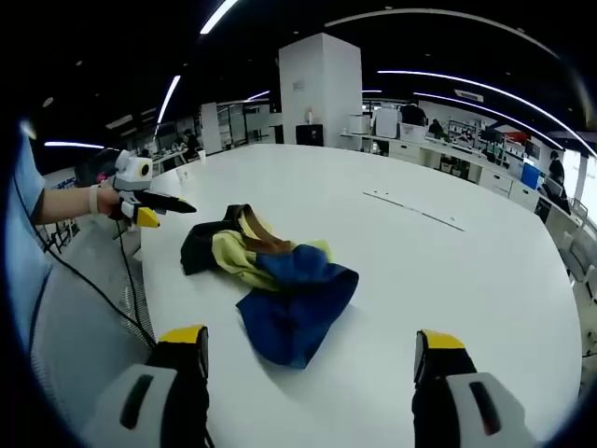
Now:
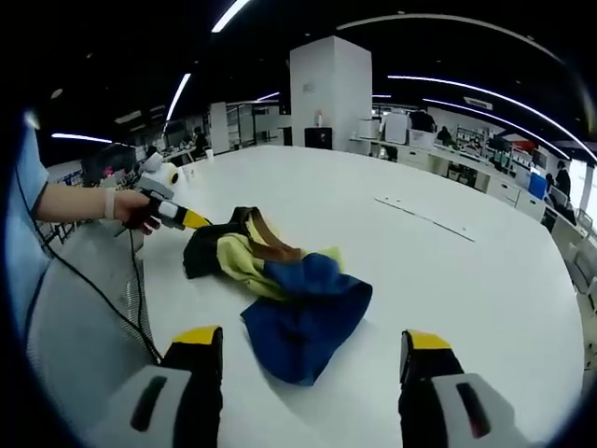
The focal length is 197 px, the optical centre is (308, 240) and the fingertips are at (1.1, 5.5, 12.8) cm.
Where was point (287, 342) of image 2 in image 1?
[279, 328]
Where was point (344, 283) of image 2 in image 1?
[331, 271]
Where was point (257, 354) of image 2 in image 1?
[252, 341]
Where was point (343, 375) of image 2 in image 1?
[334, 358]
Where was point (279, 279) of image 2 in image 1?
[271, 270]
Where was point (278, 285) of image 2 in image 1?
[270, 276]
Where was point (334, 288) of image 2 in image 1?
[321, 277]
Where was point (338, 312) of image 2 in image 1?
[325, 298]
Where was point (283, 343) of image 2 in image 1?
[275, 329]
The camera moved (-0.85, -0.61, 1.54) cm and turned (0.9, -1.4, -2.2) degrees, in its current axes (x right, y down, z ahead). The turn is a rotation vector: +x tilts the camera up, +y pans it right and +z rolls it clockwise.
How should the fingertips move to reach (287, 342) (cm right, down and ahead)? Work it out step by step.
In image 1: (279, 328)
Lens distortion: too large to triangulate
Depth by eye: about 17.5 cm
Right of the camera: about -2.1 cm
Down from the camera: about 10.0 cm
Offset = (right, down, depth) - fingertips = (-2.1, 10.0, 17.5) - (1.1, 5.5, 12.8) = (-3.2, 4.5, 4.7) cm
Would closing now pinch that exact spot? no
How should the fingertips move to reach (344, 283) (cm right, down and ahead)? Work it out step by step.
In image 1: (331, 271)
Lens distortion: small
With the camera's turn undone = (331, 271) rotated by (-0.9, 1.4, 2.2) degrees = (335, 275)
Disparity in x = 335 - 344 = -9 px, too small to triangulate
Depth by eye: about 20.1 cm
Right of the camera = (x - centre x) * depth / focal length = (344 - 308) * 20.1 / 197 = 3.7 cm
Down from the camera = (y - centre y) * depth / focal length = (283 - 240) * 20.1 / 197 = 4.4 cm
Offset = (right, down, depth) - fingertips = (3.7, 4.4, 20.1) - (1.1, 5.5, 12.8) = (2.6, -1.1, 7.3) cm
Would closing now pinch that exact spot? no
